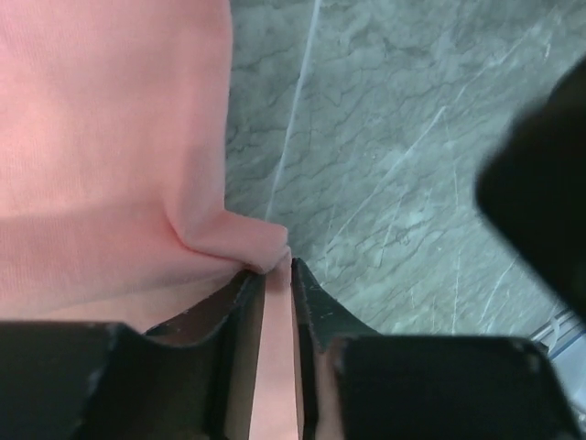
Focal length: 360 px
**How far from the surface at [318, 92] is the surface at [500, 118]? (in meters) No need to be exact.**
Somewhere around 0.13 meters.

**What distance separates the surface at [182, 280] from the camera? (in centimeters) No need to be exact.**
Maybe 13 centimeters.

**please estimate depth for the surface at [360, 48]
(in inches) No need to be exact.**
It's 6 inches away.

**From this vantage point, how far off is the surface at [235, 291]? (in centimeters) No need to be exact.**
Maybe 10 centimeters.

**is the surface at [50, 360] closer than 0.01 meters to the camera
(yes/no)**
No

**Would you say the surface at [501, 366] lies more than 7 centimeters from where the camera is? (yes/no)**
No

